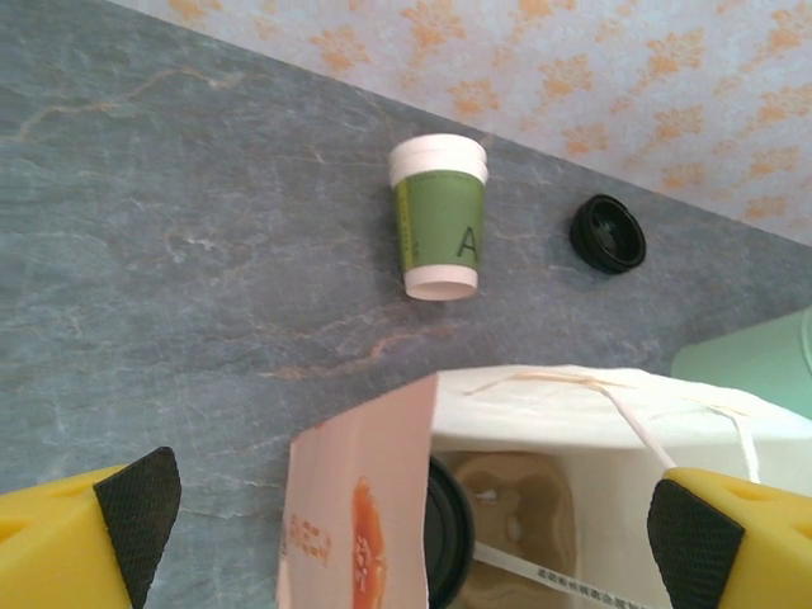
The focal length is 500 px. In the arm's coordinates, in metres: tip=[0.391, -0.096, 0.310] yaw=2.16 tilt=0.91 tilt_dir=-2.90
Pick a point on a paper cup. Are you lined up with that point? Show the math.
Paper cup: at (438, 171)
Where the gripper would land if lowered straight down: (244, 505)
Error right in the picture ≈ 0.121 m
Error up in the picture ≈ 0.258 m
Picture right, in the arm's axes = (cos(yaw), sin(yaw)) = (cos(2.16), sin(2.16)) = (-0.556, 0.831)
Picture up, in the arm's axes = (-sin(yaw), cos(yaw)) = (-0.831, -0.556)
Move = error right × picture right + error up × picture up = 0.121 × (-0.556, 0.831) + 0.258 × (-0.831, -0.556) = (-0.282, -0.043) m
New position = tip + move = (0.391, -0.096) + (-0.282, -0.043) = (0.109, -0.139) m
Length of the move = √((-0.282)² + (-0.043)²) = 0.285 m
Lined up (within 0.02 m)? 0.285 ≥ 0.02, so no
